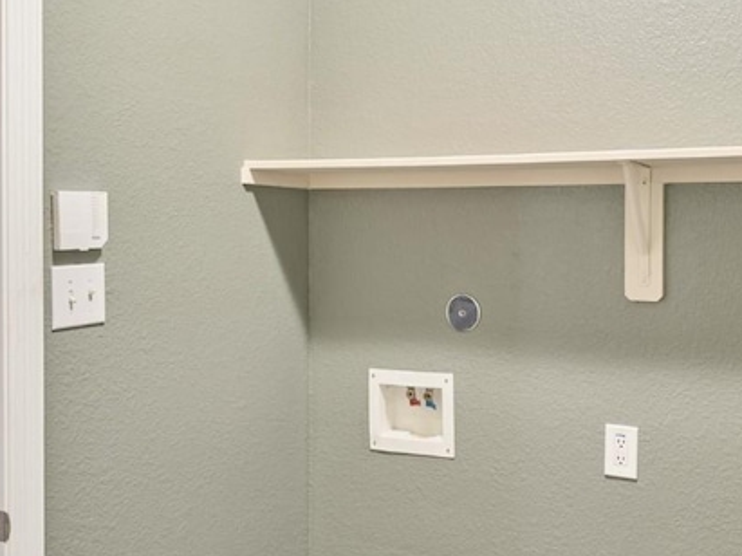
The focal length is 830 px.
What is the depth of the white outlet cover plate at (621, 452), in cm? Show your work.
Edge pixels: (621, 424), (620, 481)
Real size ≈ 13.1 cm
Apparent size = sqrt((621 - 620)^2 + (481 - 424)^2) = 57 px
Distance = focal length * real size / apparent size = 830 * 13.1 / 57 = 190.8 cm
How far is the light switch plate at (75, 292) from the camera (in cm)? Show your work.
Edge pixels: (77, 262), (77, 329)
Real size ≈ 12.8 cm
Apparent size = 329 - 262 = 67 px
Distance = focal length * real size / apparent size = 830 * 12.8 / 67 = 158.6 cm
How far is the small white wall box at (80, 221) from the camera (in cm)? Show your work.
Edge pixels: (80, 190), (80, 252)
Real size ≈ 11.7 cm
Apparent size = 252 - 190 = 62 px
Distance = focal length * real size / apparent size = 830 * 11.7 / 62 = 156.6 cm
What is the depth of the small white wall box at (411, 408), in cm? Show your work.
Edge pixels: (412, 371), (412, 456)
Real size ≈ 22.3 cm
Apparent size = 456 - 371 = 85 px
Distance = focal length * real size / apparent size = 830 * 22.3 / 85 = 217.8 cm
